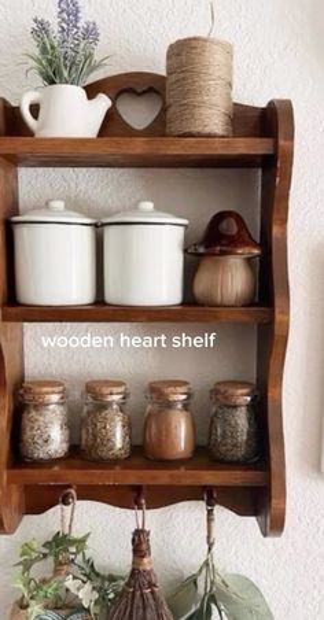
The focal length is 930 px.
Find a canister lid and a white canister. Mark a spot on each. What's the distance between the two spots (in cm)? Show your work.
Canister lid: at (144, 216), depth ~ 100.9 cm
White canister: at (55, 257), depth ~ 100.9 cm
Difference across the image ~ 10.7 cm
Depth difference = 100.9 - 100.9 = 0.0 cm
Straight-line distance = sqrt(difference across the image**2 + depth difference**2) = sqrt(10.7**2 + 0.0**2) = 10.7 cm
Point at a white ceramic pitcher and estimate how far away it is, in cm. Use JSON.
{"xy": [65, 111], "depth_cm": 100.0}
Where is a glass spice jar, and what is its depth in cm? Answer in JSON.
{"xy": [106, 421], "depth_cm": 104.8}
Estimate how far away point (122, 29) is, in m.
1.09
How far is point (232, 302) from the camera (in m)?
1.02
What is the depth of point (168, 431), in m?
1.04
